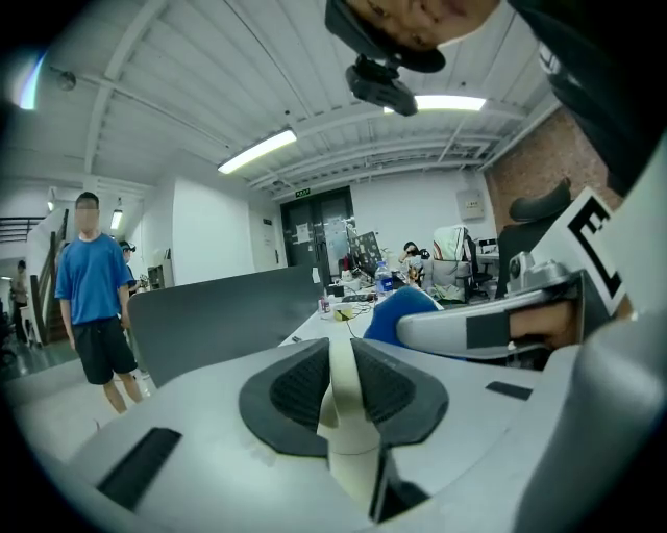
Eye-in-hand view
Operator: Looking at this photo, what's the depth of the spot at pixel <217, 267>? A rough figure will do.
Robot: Approx. 200 cm.
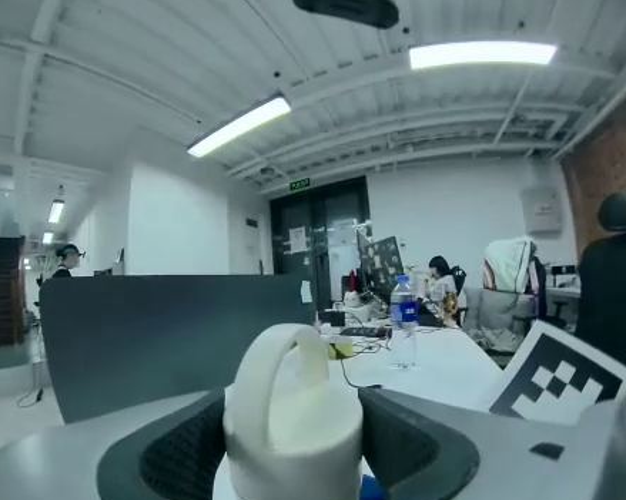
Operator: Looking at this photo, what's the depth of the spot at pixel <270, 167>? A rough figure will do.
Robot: Approx. 299 cm.
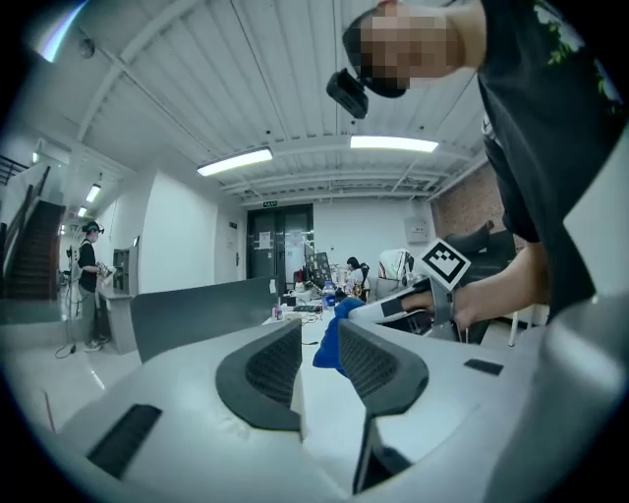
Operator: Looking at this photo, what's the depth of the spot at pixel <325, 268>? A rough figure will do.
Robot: Approx. 113 cm.
